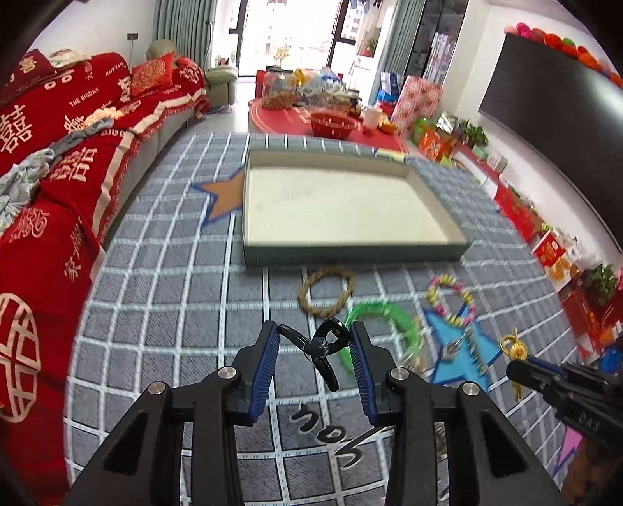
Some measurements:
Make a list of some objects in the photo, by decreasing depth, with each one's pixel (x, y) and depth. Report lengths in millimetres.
green potted plant: [474, 135], 1750 mm
clear plastic jar: [279, 91], 961 mm
red plastic basket: [324, 124], 702 mm
white shallow box: [299, 207], 304 mm
colorful beaded bracelet: [448, 280], 265 mm
green plastic ring: [389, 311], 230 mm
brown braided bracelet: [324, 313], 215 mm

